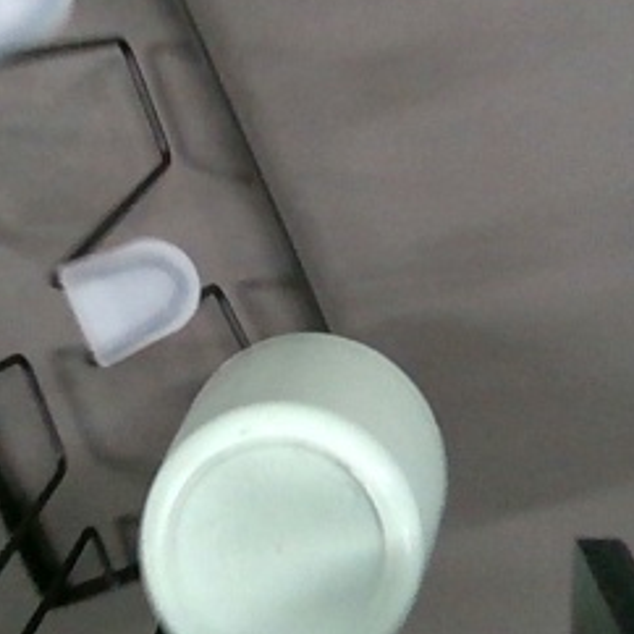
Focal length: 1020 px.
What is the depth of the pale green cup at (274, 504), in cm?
19.5
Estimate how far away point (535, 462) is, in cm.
35.4
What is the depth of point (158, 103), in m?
0.334
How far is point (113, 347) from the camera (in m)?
0.201
